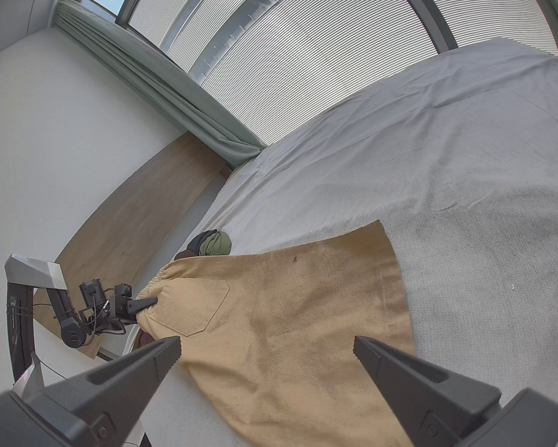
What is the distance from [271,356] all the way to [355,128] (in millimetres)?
597

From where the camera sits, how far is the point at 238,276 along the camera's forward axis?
1.009 ft

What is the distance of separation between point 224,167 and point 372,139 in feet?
3.993

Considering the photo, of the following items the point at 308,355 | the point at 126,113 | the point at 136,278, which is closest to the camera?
the point at 308,355

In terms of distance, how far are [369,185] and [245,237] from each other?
12.51 inches

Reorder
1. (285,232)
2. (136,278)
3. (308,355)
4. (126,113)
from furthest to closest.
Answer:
1. (126,113)
2. (136,278)
3. (285,232)
4. (308,355)

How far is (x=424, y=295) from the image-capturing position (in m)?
0.144

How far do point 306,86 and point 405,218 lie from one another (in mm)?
1123

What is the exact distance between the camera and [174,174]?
1.097 meters

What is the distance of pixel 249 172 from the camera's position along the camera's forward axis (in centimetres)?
103.4

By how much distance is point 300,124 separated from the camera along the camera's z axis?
1177 mm

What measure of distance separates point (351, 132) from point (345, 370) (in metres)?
0.568

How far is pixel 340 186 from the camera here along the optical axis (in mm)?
360

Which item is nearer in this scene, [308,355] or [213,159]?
[308,355]

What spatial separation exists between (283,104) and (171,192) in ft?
2.900

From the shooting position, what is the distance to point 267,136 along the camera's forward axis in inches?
50.59

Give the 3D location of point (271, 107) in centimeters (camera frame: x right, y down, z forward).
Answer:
(-4.2, -75.1, 112.7)

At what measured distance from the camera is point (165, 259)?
0.907 metres

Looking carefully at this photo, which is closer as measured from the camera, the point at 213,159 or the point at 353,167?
the point at 353,167

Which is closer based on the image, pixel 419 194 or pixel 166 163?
pixel 419 194

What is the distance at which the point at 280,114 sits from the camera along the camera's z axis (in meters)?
1.154

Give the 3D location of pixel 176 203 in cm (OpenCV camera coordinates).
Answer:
(-61.7, -13.2, 105.1)

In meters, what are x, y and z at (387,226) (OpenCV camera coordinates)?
(0.140, 0.001, 0.228)
